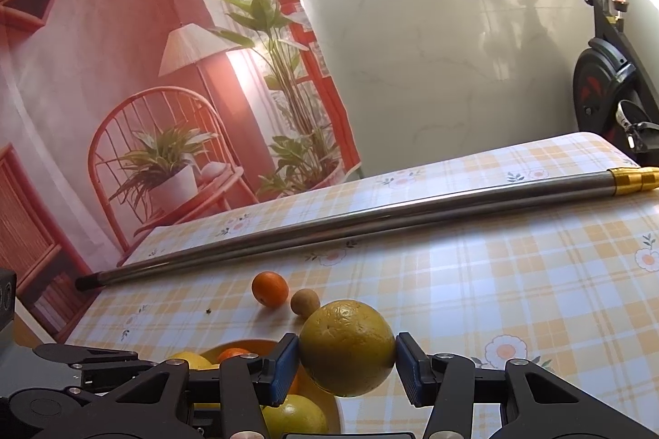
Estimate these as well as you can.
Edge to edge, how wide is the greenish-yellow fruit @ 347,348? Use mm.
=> 37
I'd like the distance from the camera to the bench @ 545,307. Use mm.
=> 230
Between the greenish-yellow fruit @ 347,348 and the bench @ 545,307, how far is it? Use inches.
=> 7
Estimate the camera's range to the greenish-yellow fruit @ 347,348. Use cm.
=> 12
